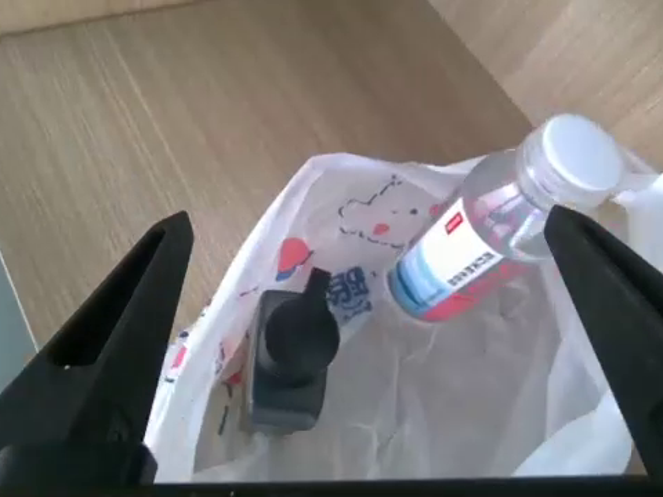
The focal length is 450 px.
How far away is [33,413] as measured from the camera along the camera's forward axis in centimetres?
6.4

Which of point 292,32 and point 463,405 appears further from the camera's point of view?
point 292,32

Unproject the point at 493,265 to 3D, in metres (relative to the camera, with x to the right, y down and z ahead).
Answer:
(0.075, 0.008, 0.208)

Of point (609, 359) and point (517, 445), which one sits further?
point (517, 445)

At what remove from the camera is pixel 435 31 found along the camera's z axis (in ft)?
1.562

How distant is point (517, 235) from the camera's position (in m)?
0.189

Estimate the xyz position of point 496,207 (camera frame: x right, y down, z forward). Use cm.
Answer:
(6.9, -1.7, 18.8)

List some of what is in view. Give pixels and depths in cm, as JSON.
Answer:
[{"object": "shopping bag", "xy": [322, 180], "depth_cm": 23.3}]

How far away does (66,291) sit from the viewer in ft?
0.979

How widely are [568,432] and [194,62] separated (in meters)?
0.390

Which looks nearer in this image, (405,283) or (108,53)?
(405,283)

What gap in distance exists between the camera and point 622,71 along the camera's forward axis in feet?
1.201

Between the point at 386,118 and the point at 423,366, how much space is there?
0.225 meters

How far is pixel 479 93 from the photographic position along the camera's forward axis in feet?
1.487

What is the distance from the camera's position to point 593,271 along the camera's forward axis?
9.6cm

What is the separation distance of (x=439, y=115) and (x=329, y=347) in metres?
0.306

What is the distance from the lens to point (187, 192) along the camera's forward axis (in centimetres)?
34.3

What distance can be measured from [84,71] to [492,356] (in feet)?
1.281
